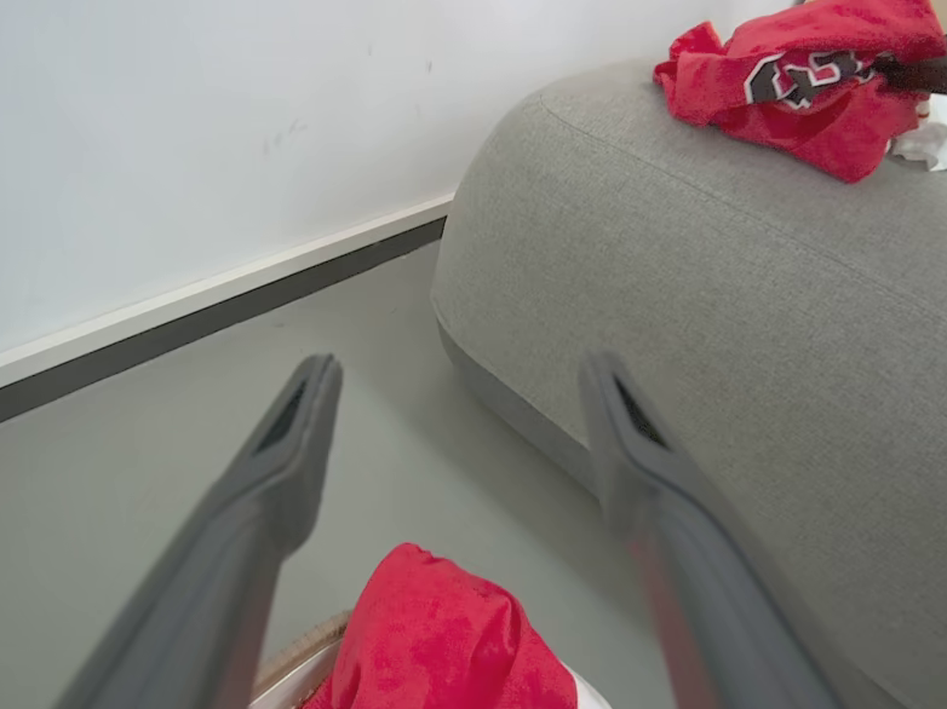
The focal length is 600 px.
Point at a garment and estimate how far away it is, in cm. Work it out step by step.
Position in the image: (786, 87)
Opposite edges: (788, 10), (833, 175)
Size in the image = √((833 - 788)² + (175 - 10)²) = 171 px
True size ≈ 10.7 cm
Distance = focal length × true size / size in the image = 600 × 10.7 / 171 = 37.5 cm
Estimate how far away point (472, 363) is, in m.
0.546
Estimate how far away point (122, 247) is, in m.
0.511
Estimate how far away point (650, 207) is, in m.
0.394
